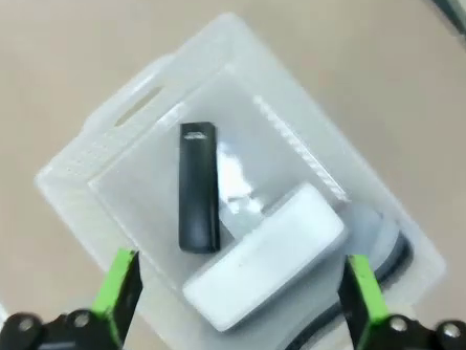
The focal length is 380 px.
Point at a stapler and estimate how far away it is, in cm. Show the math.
Location: (198, 187)
Opposite edges: (199, 122), (199, 254)
Span in the image = 254 - 122 = 132 px
Physical span ≈ 11.3 cm
Distance from the camera = focal length * physical span / span in the image = 380 * 11.3 / 132 = 32.5 cm
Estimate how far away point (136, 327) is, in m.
0.347
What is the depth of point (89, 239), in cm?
29.0
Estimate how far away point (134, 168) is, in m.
0.362
